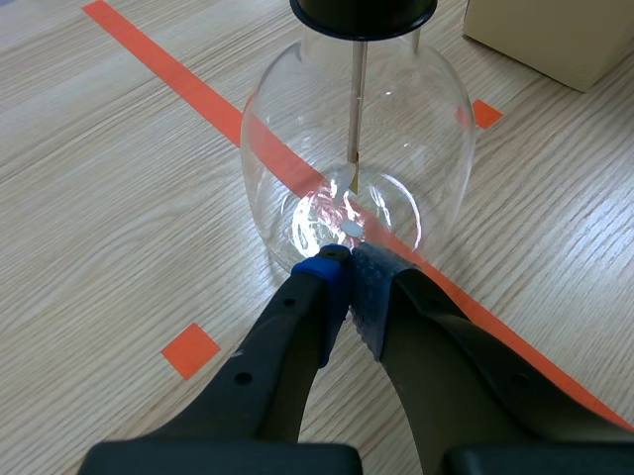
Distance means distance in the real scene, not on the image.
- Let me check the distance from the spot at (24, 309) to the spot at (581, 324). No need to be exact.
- ~10 in
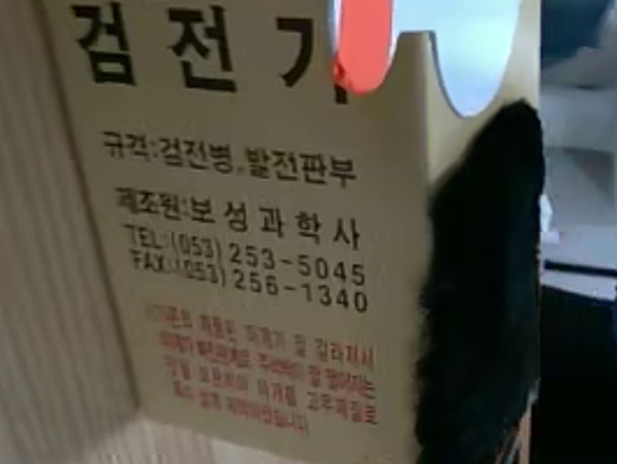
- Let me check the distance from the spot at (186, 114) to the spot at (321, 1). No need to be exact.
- ~2 in
